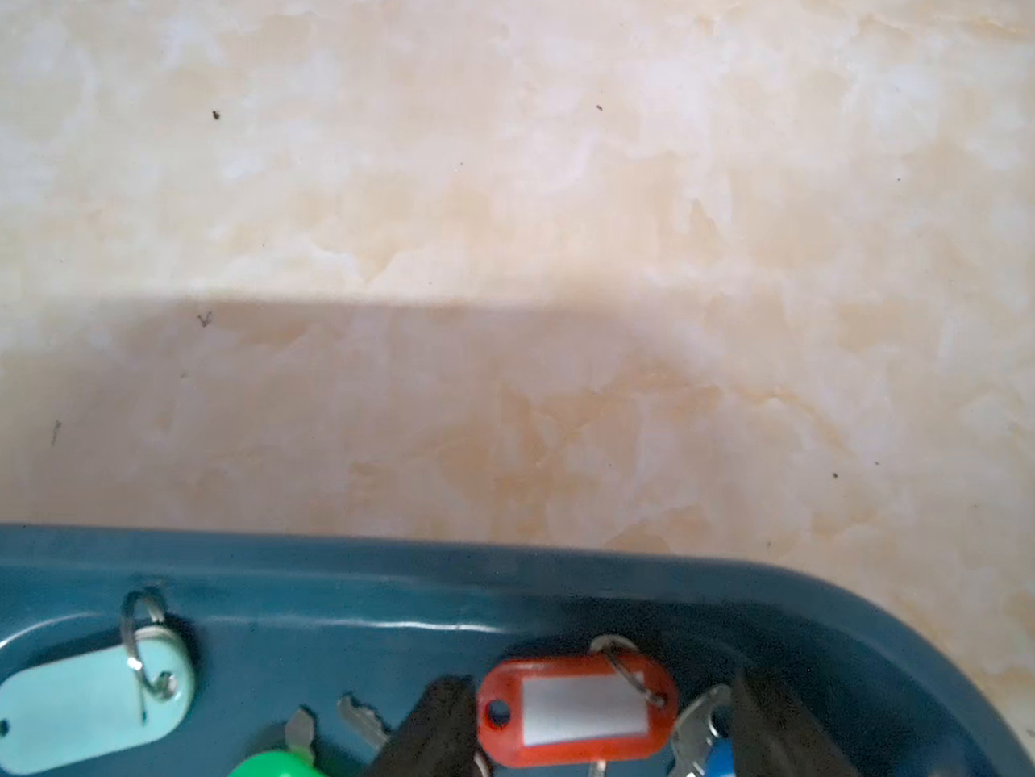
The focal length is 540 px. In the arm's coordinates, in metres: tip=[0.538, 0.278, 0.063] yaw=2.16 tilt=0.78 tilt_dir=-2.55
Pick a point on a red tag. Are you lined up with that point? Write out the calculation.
Red tag: pixel (575, 712)
Where the gripper would land if lowered vertically: (602, 687)
Offset right in the image: about -0.006 m
Offset up in the image: about -0.006 m
Image right, in the arm's axes = (cos(yaw), sin(yaw)) = (cos(2.16), sin(2.16)) = (-0.556, 0.831)
Image up, in the arm's axes = (-sin(yaw), cos(yaw)) = (-0.831, -0.556)
Move = offset right * image right + offset up * image up = -0.006 * (-0.556, 0.831) + (-0.006) * (-0.831, -0.556) = (0.008, -0.002) m
New position = tip + move = (0.538, 0.278) + (0.008, -0.002) = (0.546, 0.276) m
Distance to move = sqrt(0.008^2 + (-0.002)^2) = 0.008 m
Lined up (within 0.02 m)? 0.008 < 0.02, so yes
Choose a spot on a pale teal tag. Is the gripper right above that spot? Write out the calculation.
Pale teal tag: pixel (87, 708)
Where the gripper would land if lowered vertically: (602, 687)
Offset right in the image: about -0.123 m
Offset up in the image: about -0.007 m
Image right, in the arm's axes = (cos(yaw), sin(yaw)) = (cos(2.16), sin(2.16)) = (-0.556, 0.831)
Image up, in the arm's axes = (-sin(yaw), cos(yaw)) = (-0.831, -0.556)
Move = offset right * image right + offset up * image up = -0.123 * (-0.556, 0.831) + (-0.007) * (-0.831, -0.556) = (0.074, -0.098) m
New position = tip + move = (0.538, 0.278) + (0.074, -0.098) = (0.612, 0.180) m
Distance to move = sqrt(0.074^2 + (-0.098)^2) = 0.123 m
Lined up (within 0.02 m)? 0.123 >= 0.02, so no
